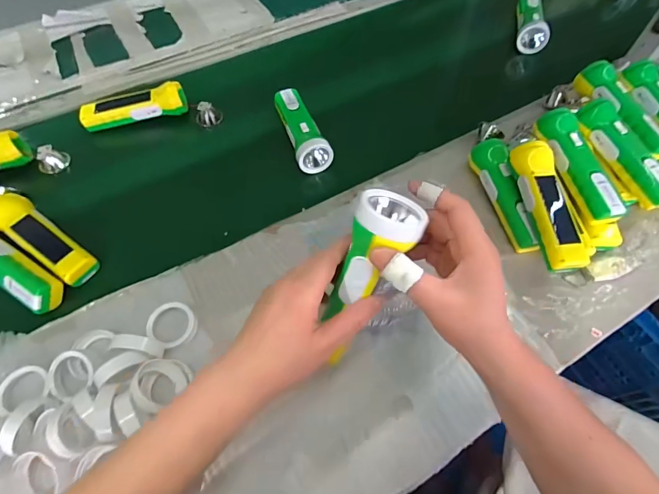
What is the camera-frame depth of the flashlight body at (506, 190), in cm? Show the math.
Opposite edges: (483, 140), (519, 253)
True size across the line of sight ≈ 15.9 cm
Size in the image = √((519 − 483)² + (253 − 140)²) = 119 px
Focal length ≈ 370 px
Distance = focal length × true size / size in the image = 370 × 15.9 / 119 = 49.4 cm
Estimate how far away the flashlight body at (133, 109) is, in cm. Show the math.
Opposite edges: (78, 117), (185, 95)
True size across the line of sight ≈ 18.2 cm
Size in the image = √((185 − 78)² + (117 − 95)²) = 109 px
Distance = focal length × true size / size in the image = 370 × 18.2 / 109 = 61.8 cm
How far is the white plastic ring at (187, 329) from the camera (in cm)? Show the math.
Opposite edges: (145, 326), (196, 326)
True size across the line of sight ≈ 5.8 cm
Size in the image = 196 − 145 = 51 px
Distance = focal length × true size / size in the image = 370 × 5.8 / 51 = 42.1 cm
